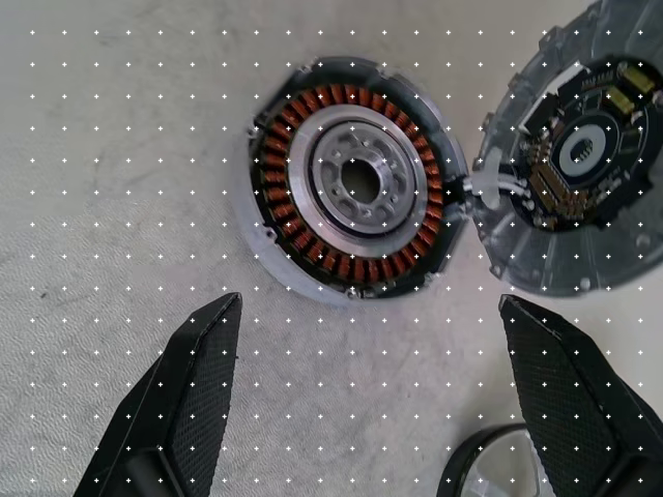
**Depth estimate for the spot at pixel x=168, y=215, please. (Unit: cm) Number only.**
13.9

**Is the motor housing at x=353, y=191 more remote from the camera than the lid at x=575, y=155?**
yes

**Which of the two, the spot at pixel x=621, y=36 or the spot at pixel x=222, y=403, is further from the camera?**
spot at pixel x=621, y=36

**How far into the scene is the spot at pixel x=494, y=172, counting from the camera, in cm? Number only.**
14.6

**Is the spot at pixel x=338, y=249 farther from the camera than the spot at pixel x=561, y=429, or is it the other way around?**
spot at pixel x=338, y=249

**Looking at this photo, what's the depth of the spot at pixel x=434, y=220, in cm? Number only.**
15.9

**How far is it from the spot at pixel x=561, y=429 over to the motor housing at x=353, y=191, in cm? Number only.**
10.3

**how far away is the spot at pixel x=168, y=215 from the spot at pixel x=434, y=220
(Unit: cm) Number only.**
9.7

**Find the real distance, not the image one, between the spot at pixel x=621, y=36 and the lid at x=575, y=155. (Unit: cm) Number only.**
3.4

